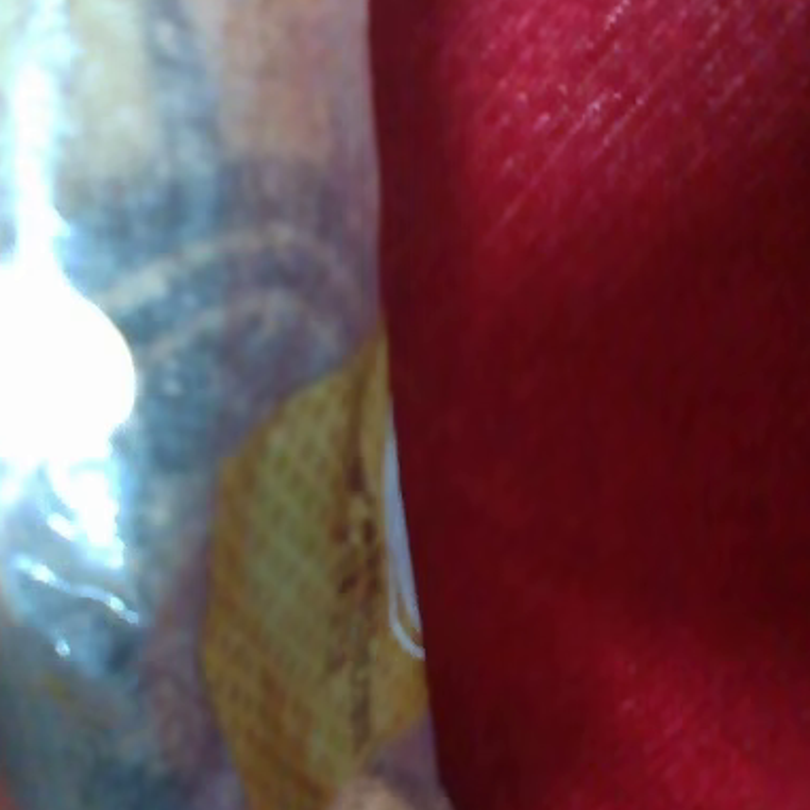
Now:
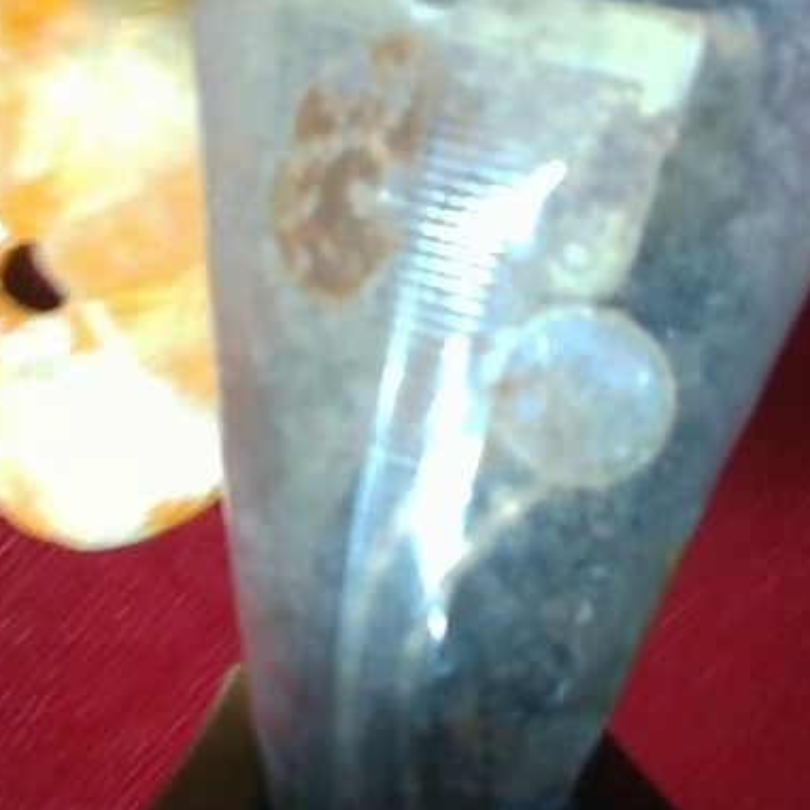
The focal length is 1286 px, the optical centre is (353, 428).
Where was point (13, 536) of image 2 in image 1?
out of view
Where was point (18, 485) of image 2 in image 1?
out of view
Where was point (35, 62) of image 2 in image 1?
out of view
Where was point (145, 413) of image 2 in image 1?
out of view
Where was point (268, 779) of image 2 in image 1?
on the gripper
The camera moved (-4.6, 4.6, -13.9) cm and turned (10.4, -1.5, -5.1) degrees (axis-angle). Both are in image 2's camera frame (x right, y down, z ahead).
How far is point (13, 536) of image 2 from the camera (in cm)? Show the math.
In image 1: out of view, so can't triangulate
Depth ≈ 25.0 cm
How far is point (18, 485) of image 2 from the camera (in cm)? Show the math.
In image 1: out of view, so can't triangulate
Depth ≈ 22.0 cm
